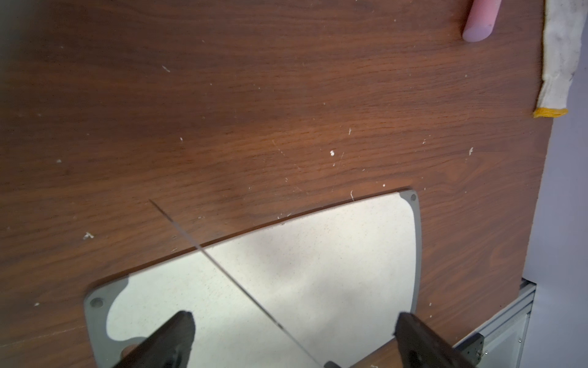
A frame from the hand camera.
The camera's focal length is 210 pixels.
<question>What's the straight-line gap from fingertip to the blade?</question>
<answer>0.114 metres</answer>
